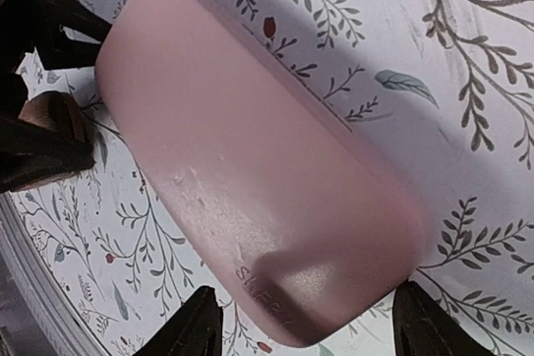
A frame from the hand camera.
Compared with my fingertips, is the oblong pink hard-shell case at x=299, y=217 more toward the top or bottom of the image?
Top.
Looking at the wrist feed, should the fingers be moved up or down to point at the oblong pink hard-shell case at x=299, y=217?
Up.
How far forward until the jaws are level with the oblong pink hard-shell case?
14 millimeters.
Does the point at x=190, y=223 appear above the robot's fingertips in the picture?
Yes.
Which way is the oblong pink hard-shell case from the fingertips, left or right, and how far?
Left by 2 millimeters.
